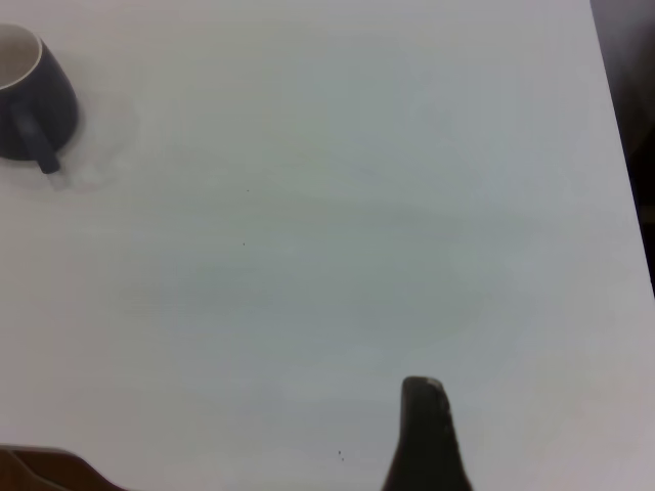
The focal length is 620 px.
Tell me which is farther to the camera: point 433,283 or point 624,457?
point 433,283

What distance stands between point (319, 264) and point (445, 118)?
20.2 cm

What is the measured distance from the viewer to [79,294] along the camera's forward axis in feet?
1.68

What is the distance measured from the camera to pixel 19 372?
1.570 feet

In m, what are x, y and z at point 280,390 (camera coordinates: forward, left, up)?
(0.475, 0.031, -0.107)

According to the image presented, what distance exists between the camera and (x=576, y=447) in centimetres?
45.9

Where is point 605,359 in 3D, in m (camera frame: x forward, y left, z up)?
(0.492, -0.222, -0.085)

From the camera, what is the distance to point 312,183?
0.57 metres

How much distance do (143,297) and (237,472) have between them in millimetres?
160

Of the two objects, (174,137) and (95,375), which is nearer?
(95,375)

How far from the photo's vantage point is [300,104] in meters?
0.61

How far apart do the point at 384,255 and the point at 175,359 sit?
0.629 ft

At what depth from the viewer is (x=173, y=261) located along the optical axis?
52.6cm

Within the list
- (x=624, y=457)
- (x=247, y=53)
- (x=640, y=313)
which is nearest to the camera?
(x=624, y=457)

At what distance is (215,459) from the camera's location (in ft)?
1.48

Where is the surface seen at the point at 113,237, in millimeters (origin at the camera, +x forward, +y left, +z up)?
(535, 179, 11)

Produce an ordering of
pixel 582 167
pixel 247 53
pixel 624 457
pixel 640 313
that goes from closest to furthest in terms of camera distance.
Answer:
1. pixel 624 457
2. pixel 640 313
3. pixel 582 167
4. pixel 247 53

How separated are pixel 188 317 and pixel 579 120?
0.41 metres

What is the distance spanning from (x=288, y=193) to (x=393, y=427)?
223 millimetres

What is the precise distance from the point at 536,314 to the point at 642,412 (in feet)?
0.34

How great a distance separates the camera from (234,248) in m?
0.53

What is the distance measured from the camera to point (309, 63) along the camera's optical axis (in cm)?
63.6
